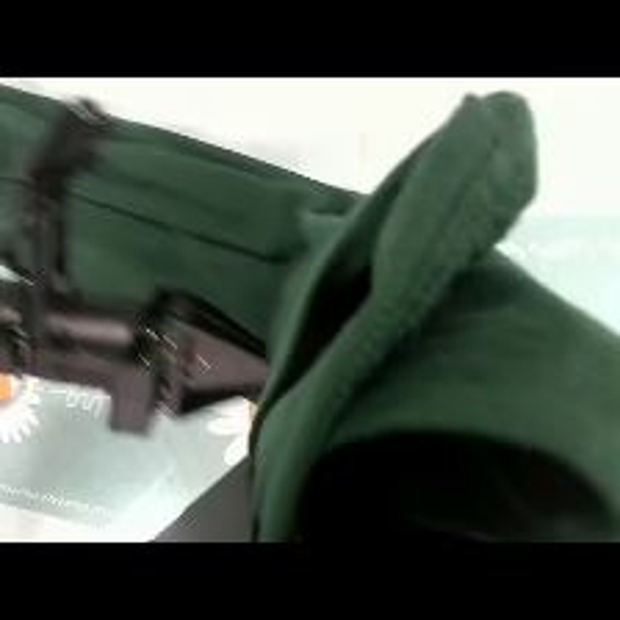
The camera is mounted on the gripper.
Q: In this image, is the point at (103, 518) over 80cm away from the camera? Return a boolean.
A: False
Q: how far away is the point at (161, 510) from the camera in this shot
Measure in centimeters.
A: 56.9cm.
Q: From this vantage point, how far off is the point at (563, 139)? Measure in centimeters.
A: 33.8cm.
Q: From this vantage point, how far off is the point at (51, 474)? Measure in centimeters.
A: 63.7cm.
Q: Let me check the distance from the point at (161, 510) to the point at (103, 518). Measure in centimeters.
A: 7.9cm.
Q: How far off is the point at (220, 494) from whoever took this picture? Measure in centimeters.
A: 15.6cm.
